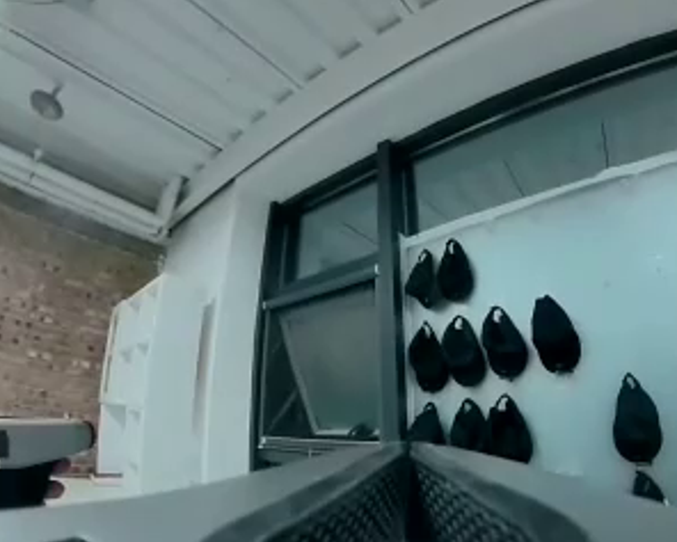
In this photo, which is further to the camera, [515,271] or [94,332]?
[94,332]

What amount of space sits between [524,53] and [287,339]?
1974mm

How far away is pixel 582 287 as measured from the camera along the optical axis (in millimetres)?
1002

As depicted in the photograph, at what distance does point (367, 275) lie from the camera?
5.233 ft

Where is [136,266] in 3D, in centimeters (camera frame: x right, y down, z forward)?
(-166.8, -3.8, 274.1)

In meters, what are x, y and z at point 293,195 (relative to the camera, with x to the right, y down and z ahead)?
(-0.308, -0.510, 2.348)

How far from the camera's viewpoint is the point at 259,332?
2053 millimetres

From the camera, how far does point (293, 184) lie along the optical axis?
7.349 feet

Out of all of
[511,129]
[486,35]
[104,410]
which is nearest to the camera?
[486,35]

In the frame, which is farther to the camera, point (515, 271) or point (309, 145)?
point (309, 145)

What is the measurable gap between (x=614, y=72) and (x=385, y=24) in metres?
1.116

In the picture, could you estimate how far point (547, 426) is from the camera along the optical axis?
3.125ft

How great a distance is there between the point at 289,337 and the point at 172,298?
0.709 metres

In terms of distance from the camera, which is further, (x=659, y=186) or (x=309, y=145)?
(x=309, y=145)

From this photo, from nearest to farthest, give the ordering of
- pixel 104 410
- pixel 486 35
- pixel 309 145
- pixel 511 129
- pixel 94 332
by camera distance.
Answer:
pixel 486 35 < pixel 511 129 < pixel 309 145 < pixel 104 410 < pixel 94 332

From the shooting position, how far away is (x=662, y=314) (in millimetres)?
789

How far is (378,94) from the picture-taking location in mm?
1552

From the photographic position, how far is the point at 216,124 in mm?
2167

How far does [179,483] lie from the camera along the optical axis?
1.485 metres

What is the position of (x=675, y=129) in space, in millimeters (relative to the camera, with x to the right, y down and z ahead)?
(1324, -594, 923)

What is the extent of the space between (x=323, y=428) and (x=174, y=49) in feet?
7.334

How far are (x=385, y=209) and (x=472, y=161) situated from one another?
1.676 feet

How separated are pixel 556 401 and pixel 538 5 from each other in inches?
61.13
